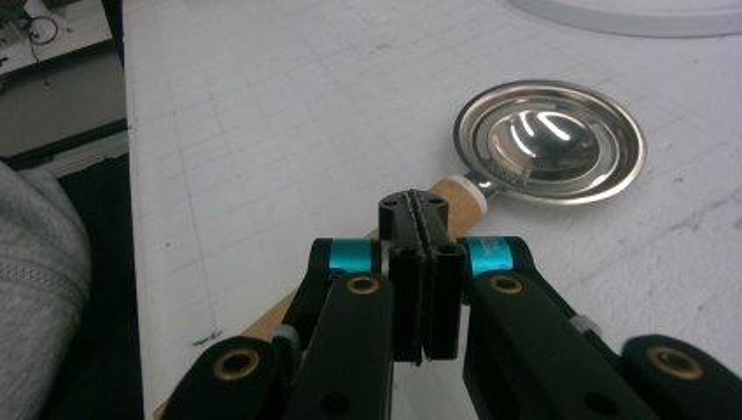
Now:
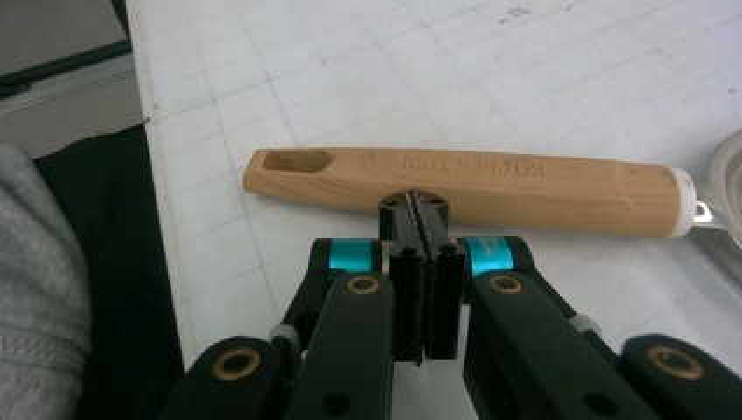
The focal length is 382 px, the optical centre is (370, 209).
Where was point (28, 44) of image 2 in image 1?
[53, 124]
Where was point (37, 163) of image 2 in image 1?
[60, 180]
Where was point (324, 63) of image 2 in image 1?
[248, 86]
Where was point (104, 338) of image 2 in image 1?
[98, 291]
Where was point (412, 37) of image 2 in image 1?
[306, 67]
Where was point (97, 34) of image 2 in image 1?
[112, 110]
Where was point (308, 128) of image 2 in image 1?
[232, 121]
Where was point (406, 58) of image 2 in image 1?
[300, 79]
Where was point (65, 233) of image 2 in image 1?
[75, 218]
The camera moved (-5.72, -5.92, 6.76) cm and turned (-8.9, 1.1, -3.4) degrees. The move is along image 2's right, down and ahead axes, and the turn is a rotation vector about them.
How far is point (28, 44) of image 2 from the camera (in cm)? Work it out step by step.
Match in image 1: (53, 124)
Lens distortion: small
Corrected for the turn = (53, 124) rotated by (8.9, -1.1, 3.4) degrees = (31, 36)
Shift in y = 36 - 44 = -8 px, too small to triangulate
Estimated depth ≈ 127.6 cm
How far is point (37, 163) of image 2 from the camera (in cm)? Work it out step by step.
Match in image 1: (60, 180)
Lens distortion: small
Corrected for the turn = (60, 180) rotated by (8.9, -1.1, 3.4) degrees = (43, 99)
Shift in y = 99 - 163 = -64 px
Pixels from centre = 99 - 209 = -110 px
Depth = (focal length * move down - pixels from centre * move ahead) / shift = (382 * (-5.92) - (-110) * 6.76) / (-64) = (-2261.44 - (-743.6)) / (-64) = -1517.84 / (-64) = 23.7 cm
